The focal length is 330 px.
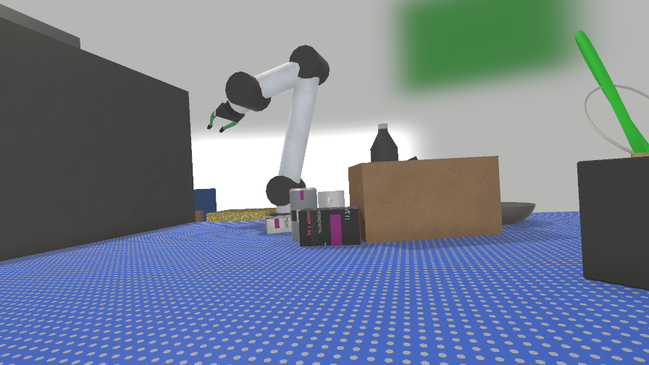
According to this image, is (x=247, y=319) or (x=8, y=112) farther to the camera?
(x=8, y=112)

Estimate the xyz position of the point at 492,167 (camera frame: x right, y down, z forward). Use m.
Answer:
(0.365, -0.032, 0.713)

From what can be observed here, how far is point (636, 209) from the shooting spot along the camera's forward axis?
350 mm

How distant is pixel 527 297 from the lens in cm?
34.6

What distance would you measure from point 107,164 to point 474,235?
1026 millimetres

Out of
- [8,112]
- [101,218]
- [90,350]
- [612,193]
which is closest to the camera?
[90,350]

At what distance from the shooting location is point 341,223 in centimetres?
68.6

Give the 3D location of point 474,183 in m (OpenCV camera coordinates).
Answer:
(0.324, 0.002, 0.710)

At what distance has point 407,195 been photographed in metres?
0.698

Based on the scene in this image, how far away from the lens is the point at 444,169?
27.75 inches

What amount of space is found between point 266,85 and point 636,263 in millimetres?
979

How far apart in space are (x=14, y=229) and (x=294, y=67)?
85.1 centimetres

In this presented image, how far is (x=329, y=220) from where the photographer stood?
0.690m

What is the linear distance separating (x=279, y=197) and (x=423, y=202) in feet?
1.858

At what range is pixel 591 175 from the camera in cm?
38.2

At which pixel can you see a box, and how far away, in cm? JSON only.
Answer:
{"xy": [329, 226], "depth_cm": 69.0}

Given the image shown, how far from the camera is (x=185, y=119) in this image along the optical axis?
134.6cm

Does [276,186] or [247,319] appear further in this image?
[276,186]
